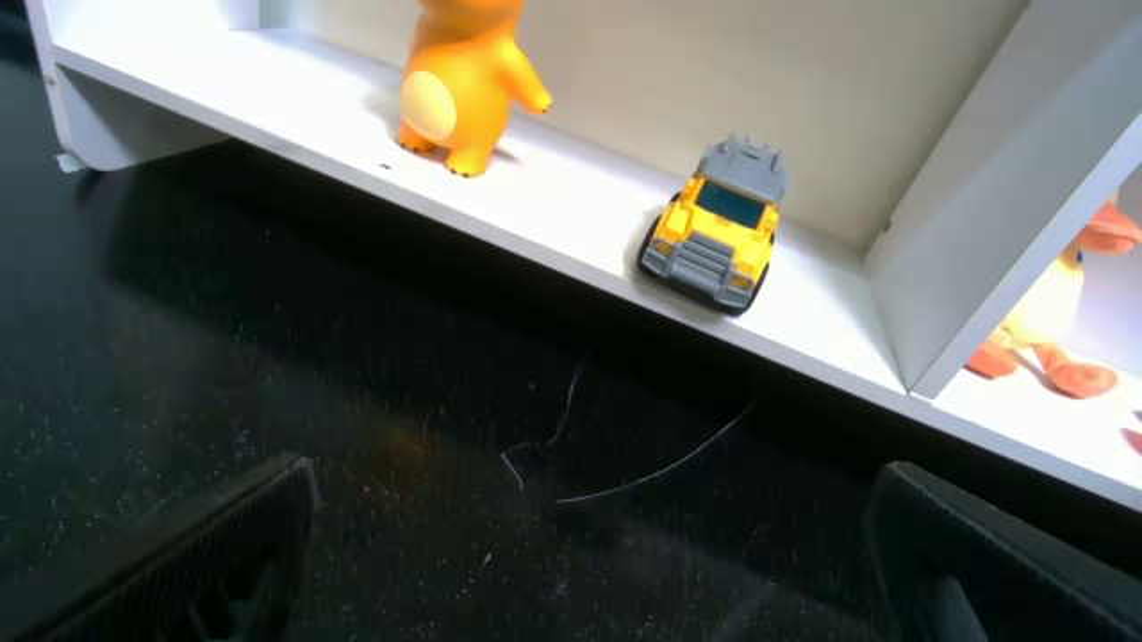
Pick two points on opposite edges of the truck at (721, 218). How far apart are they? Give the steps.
Actual span ≈ 5.5 cm
Opposite edges: (674, 195), (773, 245)
Span in pixels = √((773 − 674)² + (245 − 195)²) = 111 px
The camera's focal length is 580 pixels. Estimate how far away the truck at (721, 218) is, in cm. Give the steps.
Depth = focal length × actual span ÷ span in pixels = 580 × 5.5 ÷ 111 = 28.7 cm
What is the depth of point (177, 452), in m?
0.256
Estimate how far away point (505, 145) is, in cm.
41.3
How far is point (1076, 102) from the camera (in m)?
0.261
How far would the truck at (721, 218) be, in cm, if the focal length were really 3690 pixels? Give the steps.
Depth = focal length × actual span ÷ span in pixels = 3690 × 5.5 ÷ 111 = 182.8 cm
